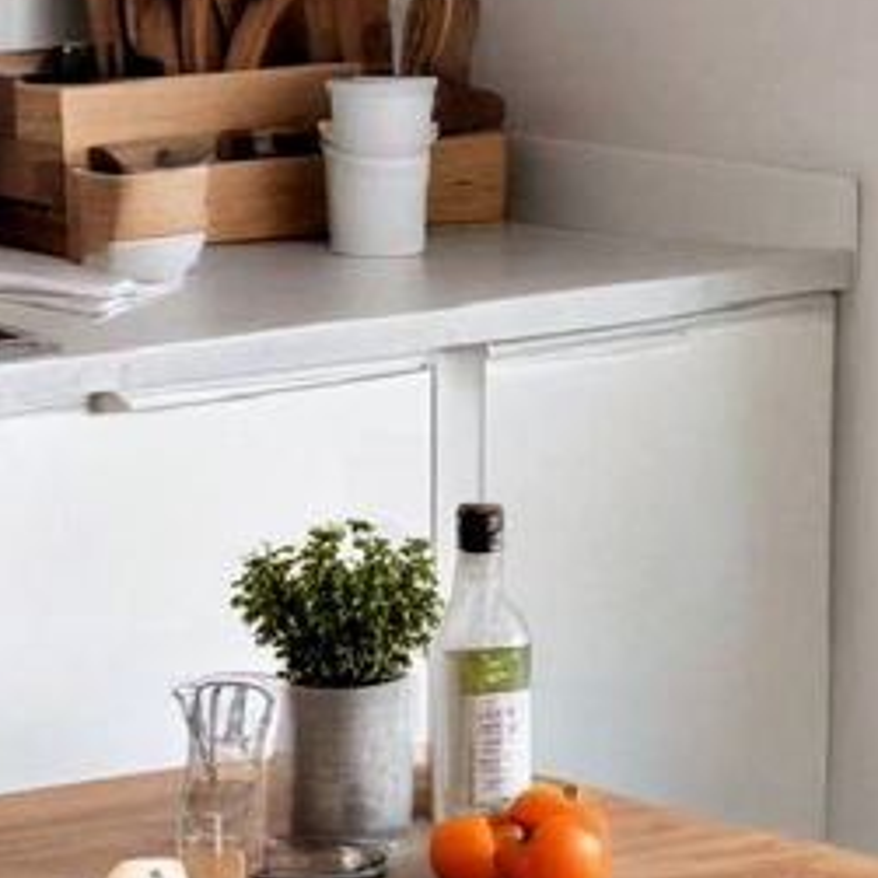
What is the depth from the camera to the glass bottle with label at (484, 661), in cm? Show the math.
Opposite edges: (484, 501), (482, 812)
Actual span across the line of sight ≈ 24.2 cm
Span in the image = sqrt((484 - 482)^2 + (812 - 501)^2) = 311 px
Focal length ≈ 4870 px
Depth = focal length * actual span / span in the image = 4870 * 24.2 / 311 = 379.0 cm
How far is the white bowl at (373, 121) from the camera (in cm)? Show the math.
Opposite edges: (323, 125), (436, 125)
Actual span across the line of sight ≈ 11.4 cm
Span in the image = 436 - 323 = 113 px
Depth = focal length * actual span / span in the image = 4870 * 11.4 / 113 = 491.3 cm
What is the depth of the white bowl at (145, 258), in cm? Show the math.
Opposite edges: (97, 262), (204, 250)
Actual span across the line of sight ≈ 10.5 cm
Span in the image = sqrt((204 - 97)^2 + (262 - 250)^2) = 108 px
Depth = focal length * actual span / span in the image = 4870 * 10.5 / 108 = 473.5 cm
